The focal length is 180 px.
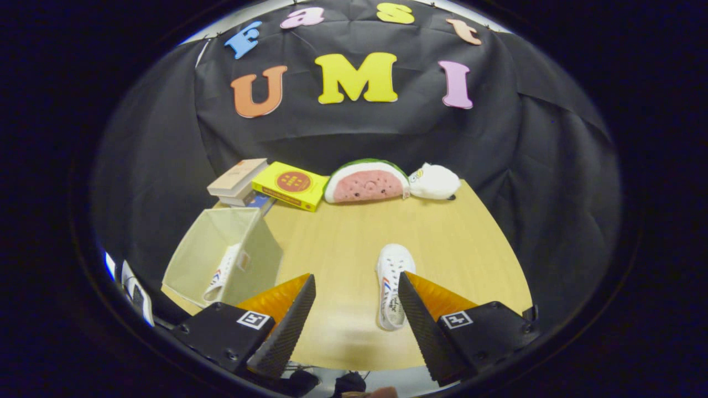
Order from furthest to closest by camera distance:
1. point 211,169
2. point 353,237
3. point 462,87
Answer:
point 211,169, point 462,87, point 353,237

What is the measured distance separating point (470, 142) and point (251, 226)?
0.995 m

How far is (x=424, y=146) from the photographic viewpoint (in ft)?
2.611

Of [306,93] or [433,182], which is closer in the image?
[433,182]

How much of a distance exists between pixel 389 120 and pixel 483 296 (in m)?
0.830

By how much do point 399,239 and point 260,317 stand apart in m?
0.446

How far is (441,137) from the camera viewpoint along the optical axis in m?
0.756

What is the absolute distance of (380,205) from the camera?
62.5 cm

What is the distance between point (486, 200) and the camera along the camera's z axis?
0.907 m

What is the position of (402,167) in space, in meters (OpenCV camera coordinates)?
(0.219, -0.203, 0.875)

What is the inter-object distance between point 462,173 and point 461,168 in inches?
1.24

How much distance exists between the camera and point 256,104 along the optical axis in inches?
25.99

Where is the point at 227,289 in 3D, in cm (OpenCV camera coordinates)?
(-21.2, 16.0, 19.0)

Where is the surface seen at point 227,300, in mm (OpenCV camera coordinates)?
(-211, 180, 177)

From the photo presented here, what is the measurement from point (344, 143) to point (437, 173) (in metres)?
0.462

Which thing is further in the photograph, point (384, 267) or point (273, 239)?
point (273, 239)

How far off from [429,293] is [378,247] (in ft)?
1.180

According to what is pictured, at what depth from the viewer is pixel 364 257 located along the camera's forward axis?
430mm

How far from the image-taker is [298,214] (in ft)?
1.981

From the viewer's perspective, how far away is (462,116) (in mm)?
666

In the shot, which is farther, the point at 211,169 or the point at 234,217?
the point at 211,169

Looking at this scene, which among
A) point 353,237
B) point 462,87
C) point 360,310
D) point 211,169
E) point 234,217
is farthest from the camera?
point 211,169

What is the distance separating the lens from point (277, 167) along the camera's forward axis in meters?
0.670
